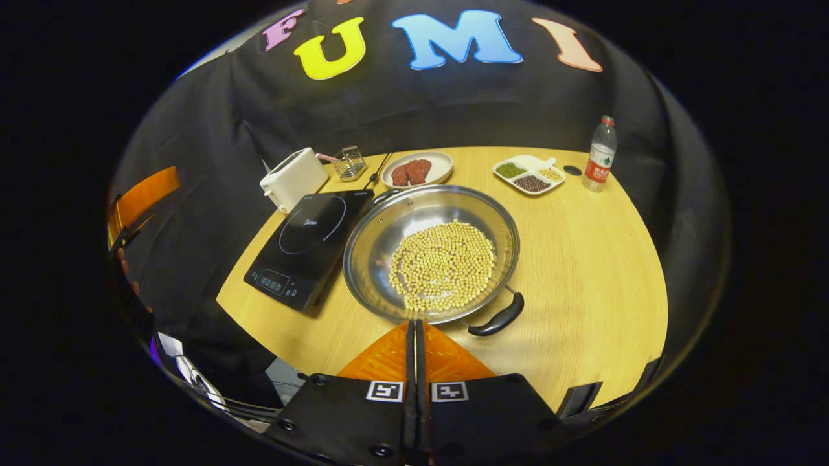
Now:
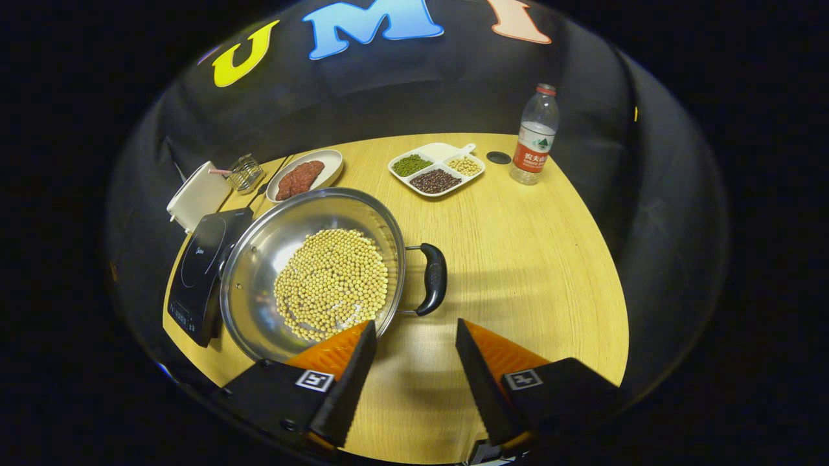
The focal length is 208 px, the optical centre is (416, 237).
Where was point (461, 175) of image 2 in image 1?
[549, 181]
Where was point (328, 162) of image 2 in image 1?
[435, 162]
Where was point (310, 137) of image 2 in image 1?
[409, 139]
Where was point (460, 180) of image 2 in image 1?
[549, 184]
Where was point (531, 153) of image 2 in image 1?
[599, 168]
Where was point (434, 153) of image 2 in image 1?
[526, 163]
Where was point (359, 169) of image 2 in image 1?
[464, 171]
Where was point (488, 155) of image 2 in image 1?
[565, 168]
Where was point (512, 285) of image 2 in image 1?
[589, 259]
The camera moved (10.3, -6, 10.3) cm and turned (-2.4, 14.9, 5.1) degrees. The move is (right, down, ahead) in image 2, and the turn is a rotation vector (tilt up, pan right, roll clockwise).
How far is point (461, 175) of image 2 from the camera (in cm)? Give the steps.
In image 1: (549, 181)
Lens distortion: too large to triangulate
Depth by eye ≈ 34.7 cm
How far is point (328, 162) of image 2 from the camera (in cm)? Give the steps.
In image 1: (435, 162)
Lens distortion: too large to triangulate
Depth by eye ≈ 46.8 cm
